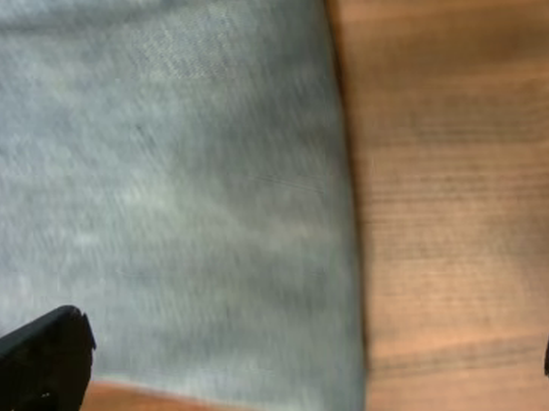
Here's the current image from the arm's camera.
<question>If you want to line up with the jeans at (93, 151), is it a left or a right move?</question>
<answer>Left.</answer>
<question>How much farther forward along the tool axis is the jeans than the fingertips?</question>
<answer>~3.8 inches.</answer>
